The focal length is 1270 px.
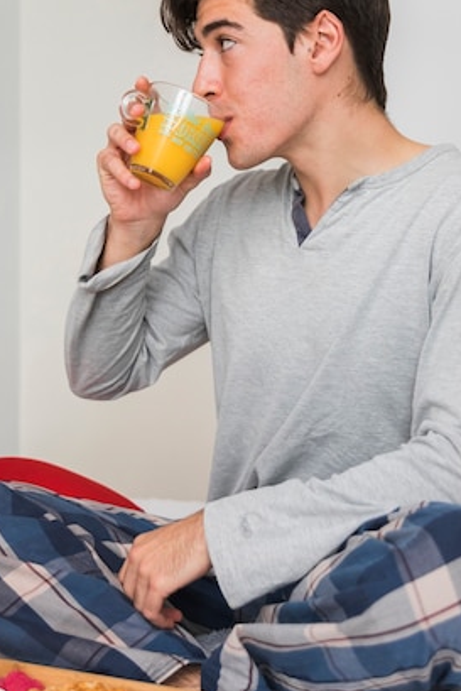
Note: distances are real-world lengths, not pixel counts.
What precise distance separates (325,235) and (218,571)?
471 mm

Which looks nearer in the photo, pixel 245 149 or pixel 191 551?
pixel 191 551

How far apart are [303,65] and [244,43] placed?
0.25 ft

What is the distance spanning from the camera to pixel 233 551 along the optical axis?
1.18 m

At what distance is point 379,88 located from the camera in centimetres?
159

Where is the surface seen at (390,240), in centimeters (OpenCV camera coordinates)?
(18, -12, 141)

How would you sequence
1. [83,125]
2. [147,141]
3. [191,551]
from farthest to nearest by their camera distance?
[83,125]
[147,141]
[191,551]

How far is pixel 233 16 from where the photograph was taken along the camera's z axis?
1532 millimetres

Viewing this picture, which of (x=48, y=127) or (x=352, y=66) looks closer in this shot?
(x=352, y=66)

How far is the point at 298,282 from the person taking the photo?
148cm

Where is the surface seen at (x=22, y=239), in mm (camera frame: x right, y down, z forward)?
(-524, -269, 3222)

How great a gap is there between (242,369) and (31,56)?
192 centimetres

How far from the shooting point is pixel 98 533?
1.41 m

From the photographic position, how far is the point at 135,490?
10.4 feet

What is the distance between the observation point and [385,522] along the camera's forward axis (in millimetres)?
1142

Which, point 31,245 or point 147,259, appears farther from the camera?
point 31,245

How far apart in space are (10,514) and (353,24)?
0.73 metres

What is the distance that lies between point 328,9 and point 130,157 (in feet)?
1.05

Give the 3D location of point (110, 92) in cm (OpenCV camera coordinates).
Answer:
(-30, -63, 314)

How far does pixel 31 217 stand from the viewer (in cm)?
321

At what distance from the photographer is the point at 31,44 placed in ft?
10.5

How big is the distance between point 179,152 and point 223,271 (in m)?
0.20

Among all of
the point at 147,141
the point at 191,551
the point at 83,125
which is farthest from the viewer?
the point at 83,125
